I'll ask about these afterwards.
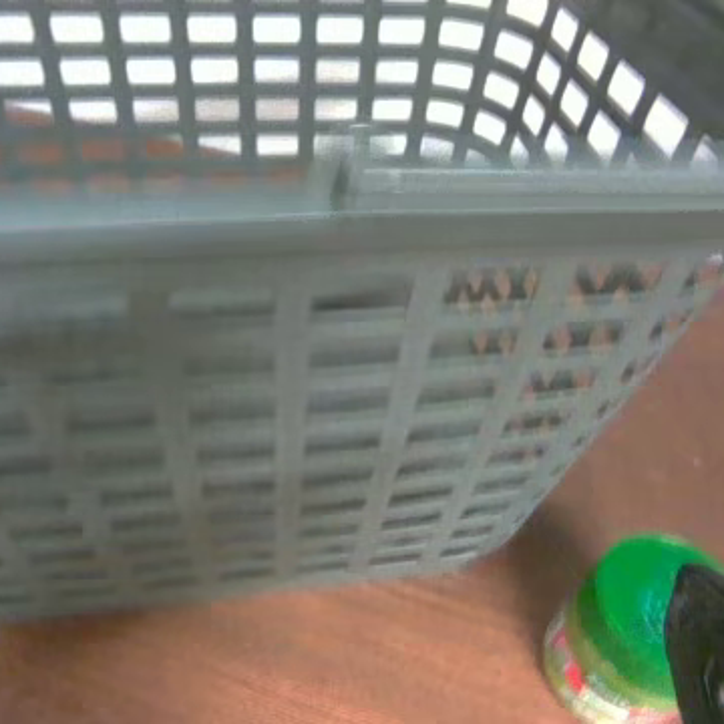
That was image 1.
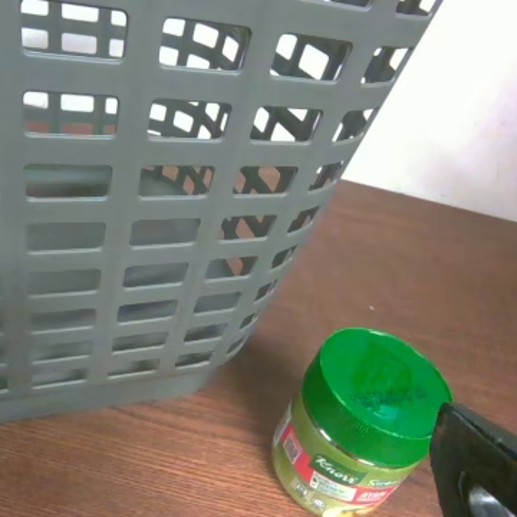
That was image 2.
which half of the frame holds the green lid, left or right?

Right.

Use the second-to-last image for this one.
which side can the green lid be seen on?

Right.

